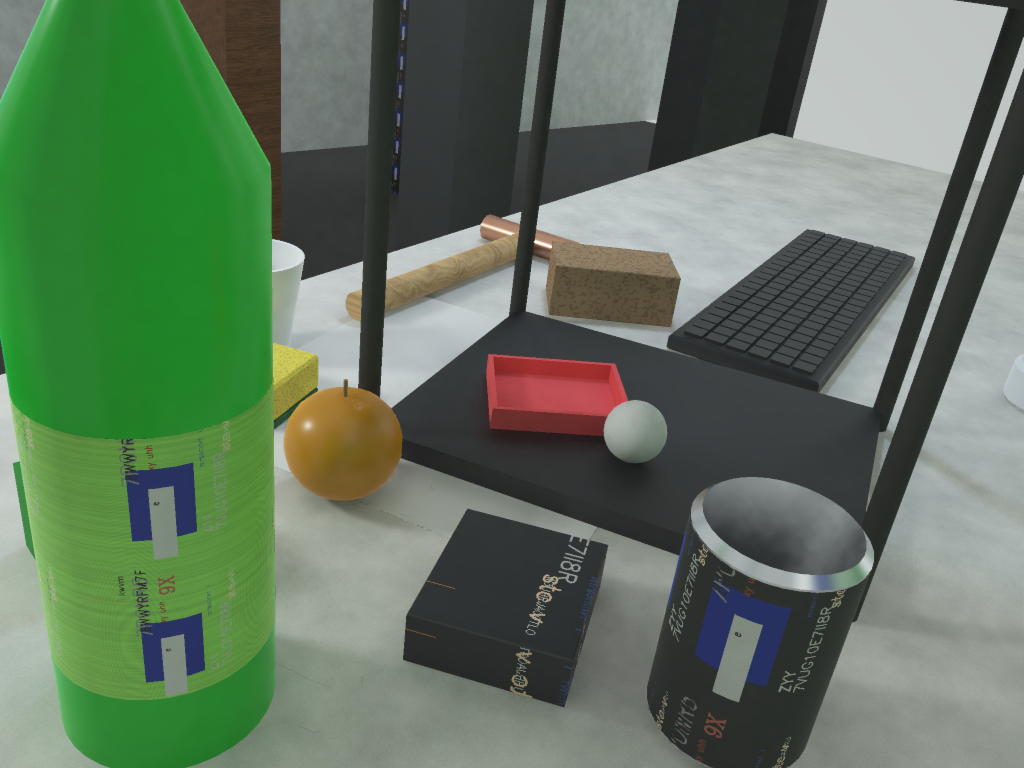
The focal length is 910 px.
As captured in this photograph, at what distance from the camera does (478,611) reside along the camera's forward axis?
423 millimetres

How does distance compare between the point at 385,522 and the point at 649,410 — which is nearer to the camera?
the point at 385,522

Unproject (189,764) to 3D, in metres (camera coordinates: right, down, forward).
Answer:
(-0.129, 0.153, 0.366)

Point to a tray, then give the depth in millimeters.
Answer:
(551, 394), 646 millimeters

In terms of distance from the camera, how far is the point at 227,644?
1.149ft

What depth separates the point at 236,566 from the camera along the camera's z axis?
338 mm

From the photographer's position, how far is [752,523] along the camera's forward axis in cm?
36.9

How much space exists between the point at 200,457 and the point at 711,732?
23.6 centimetres

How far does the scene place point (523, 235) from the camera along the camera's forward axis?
2.455ft

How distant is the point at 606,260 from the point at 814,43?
2746mm

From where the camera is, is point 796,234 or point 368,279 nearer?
point 368,279

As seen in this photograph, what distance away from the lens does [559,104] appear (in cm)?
478.6

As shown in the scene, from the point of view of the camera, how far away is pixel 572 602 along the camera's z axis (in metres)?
0.436

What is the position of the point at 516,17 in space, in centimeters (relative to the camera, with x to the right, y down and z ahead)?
(1.0, -85.5, 212.7)

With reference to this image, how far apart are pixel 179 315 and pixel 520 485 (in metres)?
0.305

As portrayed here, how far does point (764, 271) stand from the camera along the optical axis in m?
0.943

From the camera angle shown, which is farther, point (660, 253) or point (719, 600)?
point (660, 253)

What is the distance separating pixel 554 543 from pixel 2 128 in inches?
12.33

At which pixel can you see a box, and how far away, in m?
(611, 284), 0.807 m
